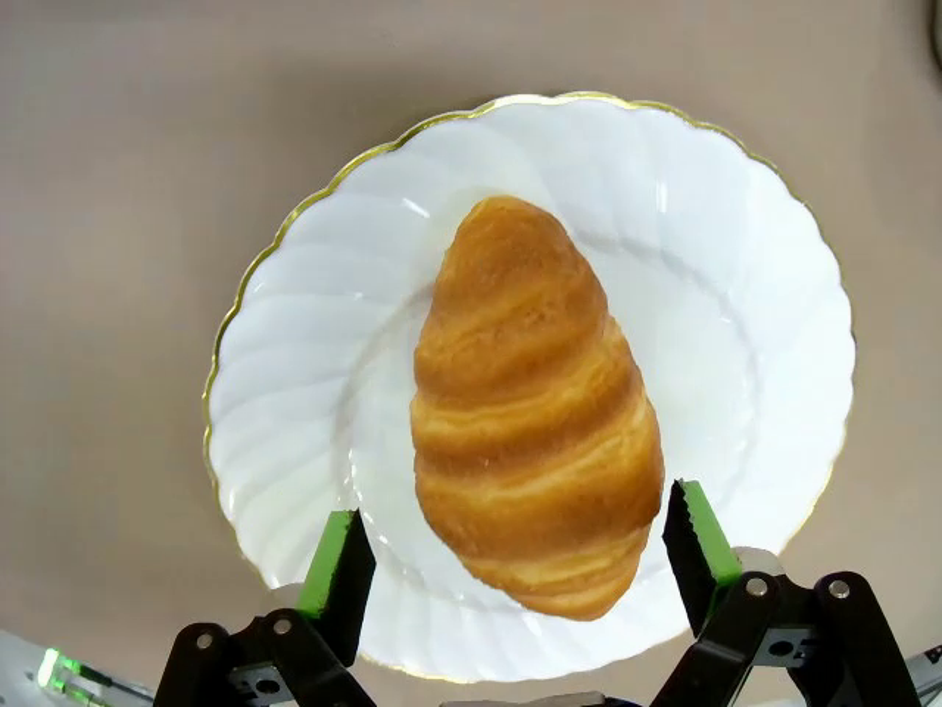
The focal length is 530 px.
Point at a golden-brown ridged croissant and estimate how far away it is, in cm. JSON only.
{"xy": [530, 405], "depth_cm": 12.1}
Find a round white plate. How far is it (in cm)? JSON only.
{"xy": [280, 367], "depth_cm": 14.2}
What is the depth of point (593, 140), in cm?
12.4
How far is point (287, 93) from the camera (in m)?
0.123
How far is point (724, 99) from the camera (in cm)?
13.3
